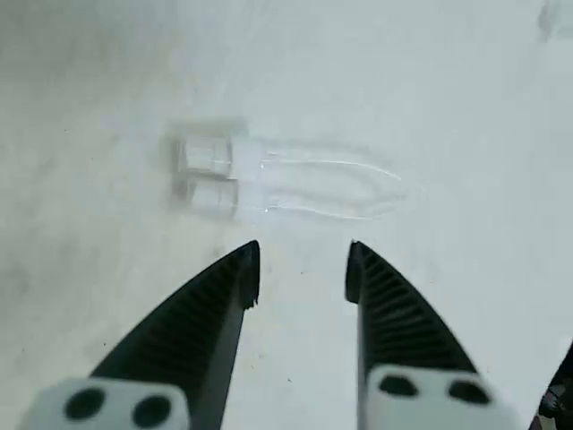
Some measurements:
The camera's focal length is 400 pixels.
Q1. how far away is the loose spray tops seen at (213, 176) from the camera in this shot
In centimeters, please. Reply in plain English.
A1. In camera coordinates, the loose spray tops seen at (213, 176) have a depth of 22.7cm.

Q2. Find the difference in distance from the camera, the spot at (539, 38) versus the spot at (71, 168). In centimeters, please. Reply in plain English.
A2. How much farther the spot at (539, 38) is than the spot at (71, 168) from the camera: 13.9cm.

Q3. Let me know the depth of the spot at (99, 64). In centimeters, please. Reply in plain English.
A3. The distance between the camera and the spot at (99, 64) comes out to 20.0cm.

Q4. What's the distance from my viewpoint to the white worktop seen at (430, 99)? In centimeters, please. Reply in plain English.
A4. Seen from the camera, the white worktop seen at (430, 99) lies at a depth of 29.7cm.

